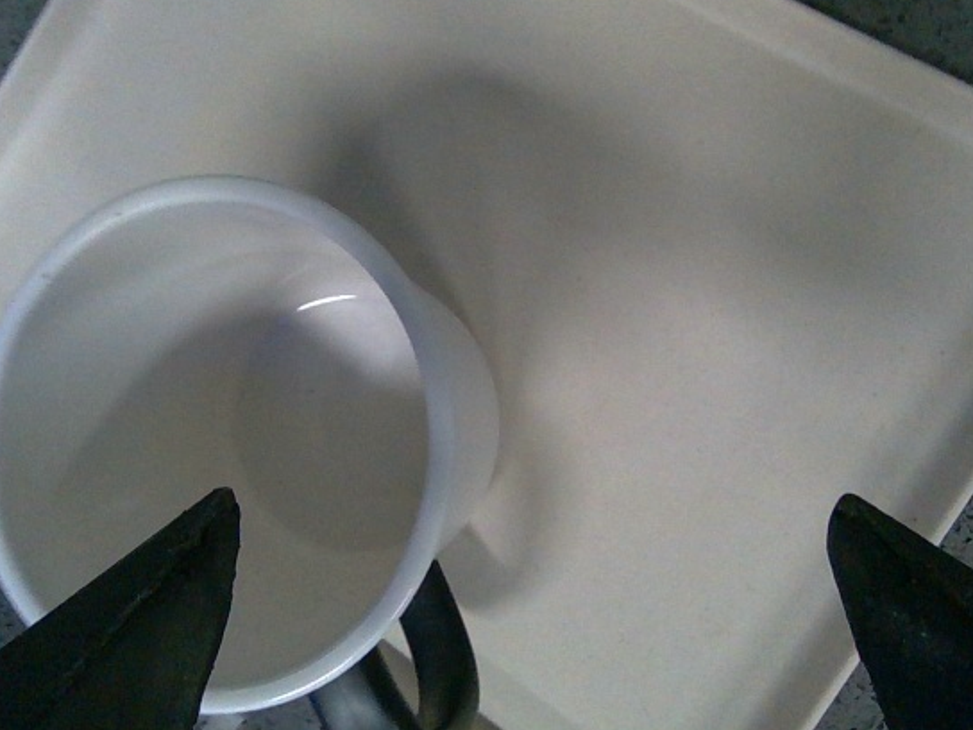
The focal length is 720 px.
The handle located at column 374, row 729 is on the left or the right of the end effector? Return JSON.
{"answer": "left"}
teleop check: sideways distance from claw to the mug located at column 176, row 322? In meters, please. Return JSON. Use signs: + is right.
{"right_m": -0.078}
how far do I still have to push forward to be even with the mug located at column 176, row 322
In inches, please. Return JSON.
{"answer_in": 2.7}
